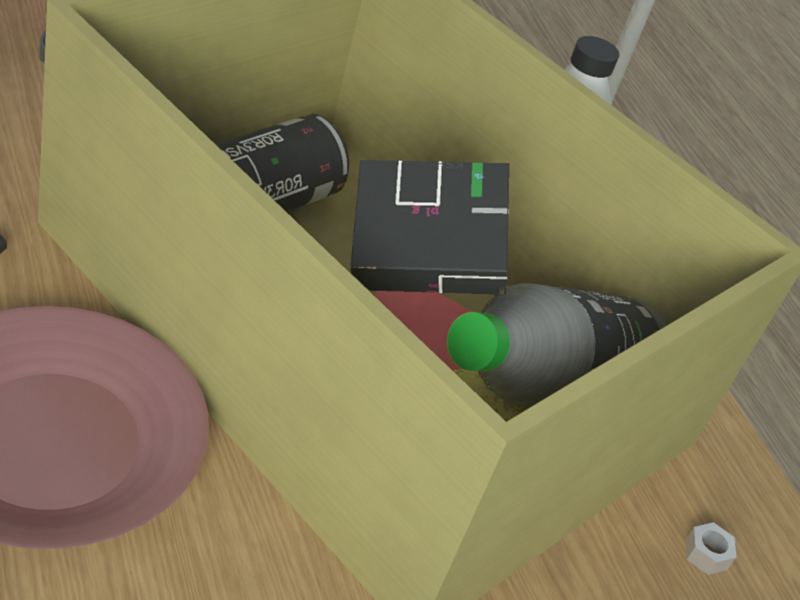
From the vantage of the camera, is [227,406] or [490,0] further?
[490,0]

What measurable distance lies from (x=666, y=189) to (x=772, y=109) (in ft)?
7.501

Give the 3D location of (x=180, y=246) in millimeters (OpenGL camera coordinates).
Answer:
(-123, 30, -688)

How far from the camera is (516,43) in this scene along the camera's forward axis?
2.595ft

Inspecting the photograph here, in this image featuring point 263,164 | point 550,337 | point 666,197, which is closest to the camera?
point 550,337

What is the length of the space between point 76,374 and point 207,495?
0.112 meters

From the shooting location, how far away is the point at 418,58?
86.2cm

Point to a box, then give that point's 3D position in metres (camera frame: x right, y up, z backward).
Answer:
(431, 227), at (0.017, 0.039, -0.660)

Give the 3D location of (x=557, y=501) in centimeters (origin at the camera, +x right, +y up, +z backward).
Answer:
(8.5, -10.9, -66.3)

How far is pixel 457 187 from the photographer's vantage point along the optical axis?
0.672 metres

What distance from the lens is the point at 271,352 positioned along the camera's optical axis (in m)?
0.655

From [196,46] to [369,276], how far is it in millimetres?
238

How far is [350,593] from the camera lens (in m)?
0.664

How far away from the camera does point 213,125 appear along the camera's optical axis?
0.861 m

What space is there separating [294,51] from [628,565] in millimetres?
421

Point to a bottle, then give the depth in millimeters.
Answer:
[546,338], 643 millimeters

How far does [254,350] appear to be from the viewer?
2.191ft

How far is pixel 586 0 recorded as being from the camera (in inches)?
120.41

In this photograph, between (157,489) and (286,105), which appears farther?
(286,105)
